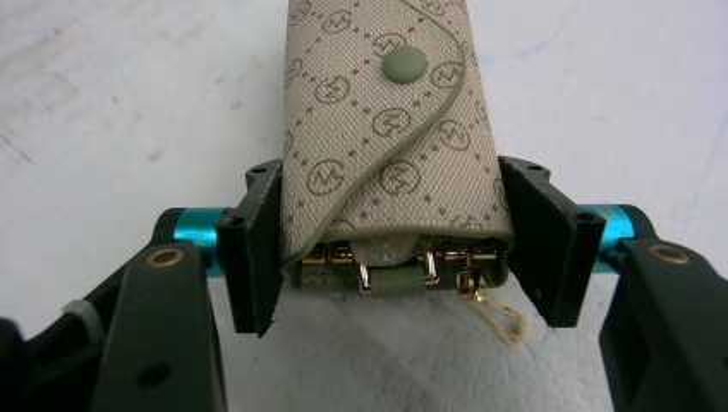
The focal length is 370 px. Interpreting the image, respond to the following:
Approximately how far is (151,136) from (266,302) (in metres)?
0.084

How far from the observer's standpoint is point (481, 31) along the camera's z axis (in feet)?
0.528

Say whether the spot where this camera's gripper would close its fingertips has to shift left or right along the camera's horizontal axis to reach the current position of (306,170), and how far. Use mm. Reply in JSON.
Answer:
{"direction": "left", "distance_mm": 22}

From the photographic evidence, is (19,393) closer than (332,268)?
Yes

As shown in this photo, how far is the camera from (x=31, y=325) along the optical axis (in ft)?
0.327

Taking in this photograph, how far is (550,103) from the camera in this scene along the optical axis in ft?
0.473

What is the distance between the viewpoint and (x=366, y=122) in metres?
0.090

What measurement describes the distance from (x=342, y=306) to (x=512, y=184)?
56 millimetres

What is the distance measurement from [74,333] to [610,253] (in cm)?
10.3

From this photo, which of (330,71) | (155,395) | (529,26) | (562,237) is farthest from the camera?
(529,26)

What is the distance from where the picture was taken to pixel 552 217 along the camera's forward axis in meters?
0.077

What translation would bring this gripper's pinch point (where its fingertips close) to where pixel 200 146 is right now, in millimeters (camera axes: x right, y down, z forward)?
(-65, -27, 16)

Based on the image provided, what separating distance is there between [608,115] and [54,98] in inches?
8.16

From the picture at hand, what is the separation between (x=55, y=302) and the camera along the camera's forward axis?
10.3 centimetres

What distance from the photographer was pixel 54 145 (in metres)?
0.126

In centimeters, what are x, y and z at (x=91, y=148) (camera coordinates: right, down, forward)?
(-9.3, -1.9, 12.6)

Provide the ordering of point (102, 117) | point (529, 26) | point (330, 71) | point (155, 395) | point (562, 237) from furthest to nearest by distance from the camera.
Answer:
point (529, 26)
point (102, 117)
point (330, 71)
point (562, 237)
point (155, 395)

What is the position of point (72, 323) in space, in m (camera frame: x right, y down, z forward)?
(-0.048, 0.020, 0.061)

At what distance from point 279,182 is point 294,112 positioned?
1.9 cm

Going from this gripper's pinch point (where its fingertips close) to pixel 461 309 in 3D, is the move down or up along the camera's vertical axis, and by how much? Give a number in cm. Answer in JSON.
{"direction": "down", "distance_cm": 2.3}

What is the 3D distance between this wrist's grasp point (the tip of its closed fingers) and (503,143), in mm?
56

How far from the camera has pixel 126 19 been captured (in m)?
0.155

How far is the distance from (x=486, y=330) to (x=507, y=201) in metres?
0.038

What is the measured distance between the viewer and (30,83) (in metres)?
0.137

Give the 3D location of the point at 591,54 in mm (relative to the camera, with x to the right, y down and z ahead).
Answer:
(97, -64, 158)

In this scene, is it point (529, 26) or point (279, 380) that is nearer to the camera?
point (279, 380)

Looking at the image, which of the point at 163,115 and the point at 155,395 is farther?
the point at 163,115
